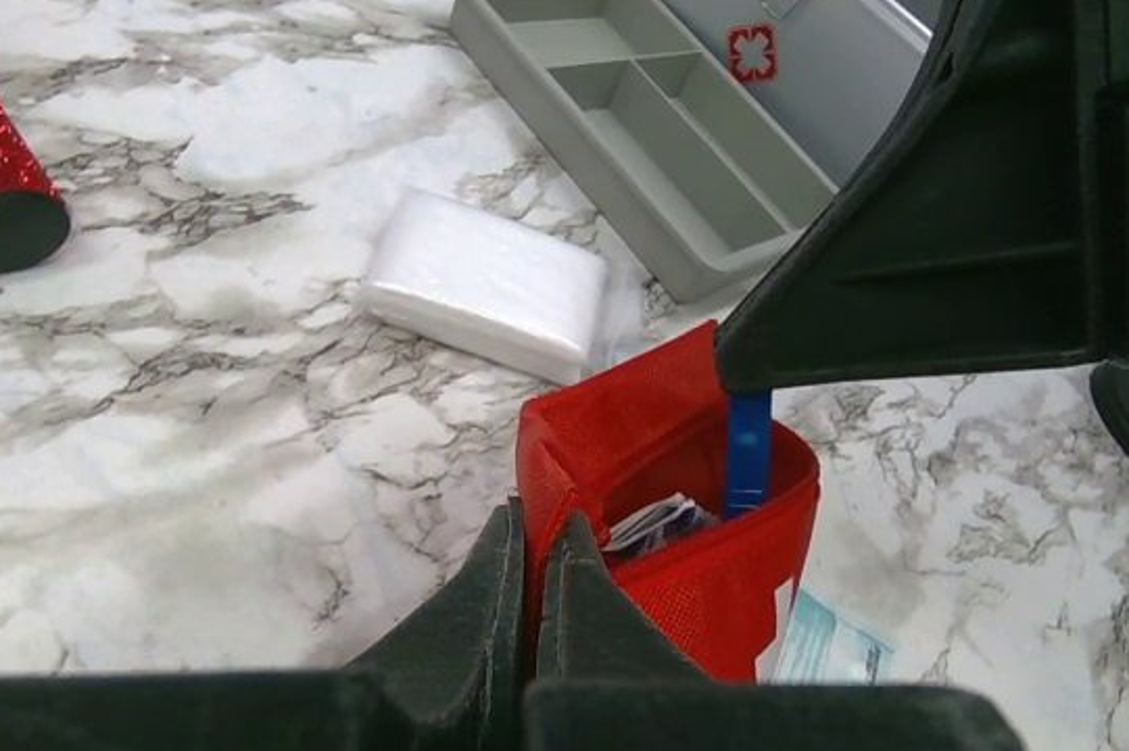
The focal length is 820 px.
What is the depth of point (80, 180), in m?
0.316
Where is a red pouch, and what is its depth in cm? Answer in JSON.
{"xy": [714, 587], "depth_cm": 18.2}
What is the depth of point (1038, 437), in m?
0.485
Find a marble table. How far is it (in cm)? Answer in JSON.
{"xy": [161, 441], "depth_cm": 27.3}
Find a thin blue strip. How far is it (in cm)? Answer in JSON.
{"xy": [748, 451], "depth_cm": 20.5}
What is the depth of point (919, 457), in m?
0.429
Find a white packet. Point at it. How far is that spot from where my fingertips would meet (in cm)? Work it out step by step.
Where the fingertips would meet: pixel (548, 532), depth ≈ 14.9 cm
White packet: pixel (485, 284), depth ≈ 33.8 cm
Forward = object depth - fingertip depth = 33.8 - 14.9 = 18.9 cm
Right of the fingertips ≈ -3.4 cm
Down from the fingertips ≈ -7.8 cm
Distance = sqrt(forward^2 + right^2 + down^2) = sqrt(18.9^2 + (-3.4)^2 + (-7.8)^2) = 20.7 cm
